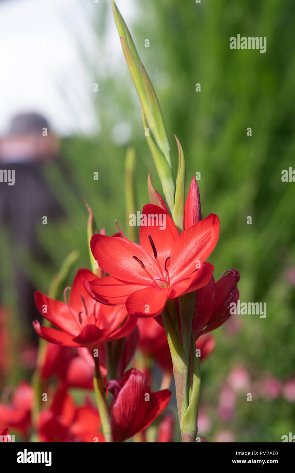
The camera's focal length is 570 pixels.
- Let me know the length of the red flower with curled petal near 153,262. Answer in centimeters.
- About 5.7 centimeters, I think.
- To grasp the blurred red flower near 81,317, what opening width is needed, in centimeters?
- Just about 4.3 centimeters.
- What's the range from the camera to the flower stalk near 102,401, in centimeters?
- Roughly 23.5 centimeters.
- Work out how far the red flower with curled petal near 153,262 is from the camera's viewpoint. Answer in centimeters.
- I'd estimate 23.5 centimeters.
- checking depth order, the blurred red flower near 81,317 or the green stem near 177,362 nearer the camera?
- It looks like the green stem is nearer.
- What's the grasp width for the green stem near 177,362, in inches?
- I'd put it at 0.2 inches.
